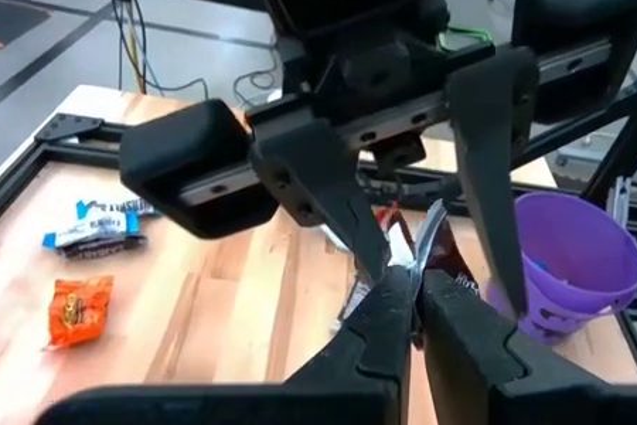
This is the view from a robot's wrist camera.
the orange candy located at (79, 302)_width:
1.9 inches
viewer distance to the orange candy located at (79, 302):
16.9 inches
